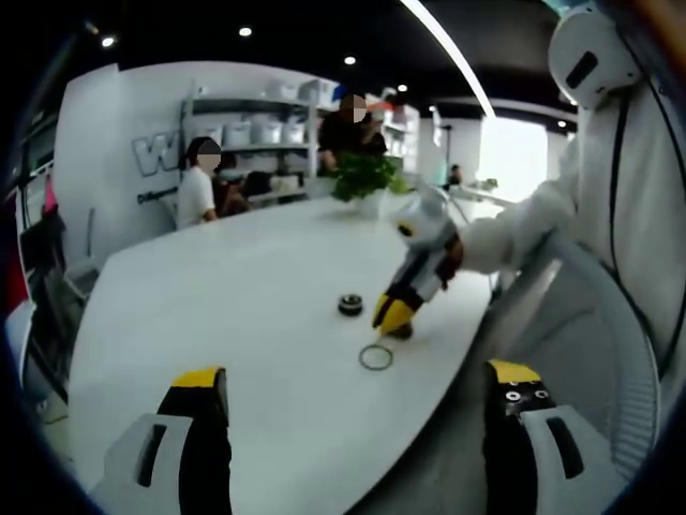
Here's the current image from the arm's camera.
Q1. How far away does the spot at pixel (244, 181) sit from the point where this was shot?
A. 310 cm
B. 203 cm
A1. B

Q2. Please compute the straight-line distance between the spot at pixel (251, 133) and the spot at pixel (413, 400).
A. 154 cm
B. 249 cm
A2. B

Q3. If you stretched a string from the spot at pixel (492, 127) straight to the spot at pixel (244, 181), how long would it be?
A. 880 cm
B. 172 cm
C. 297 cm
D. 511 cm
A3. D

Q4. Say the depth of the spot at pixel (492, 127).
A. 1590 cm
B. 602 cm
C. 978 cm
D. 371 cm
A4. D

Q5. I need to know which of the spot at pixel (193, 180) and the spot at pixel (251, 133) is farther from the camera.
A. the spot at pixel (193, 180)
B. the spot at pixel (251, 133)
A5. B

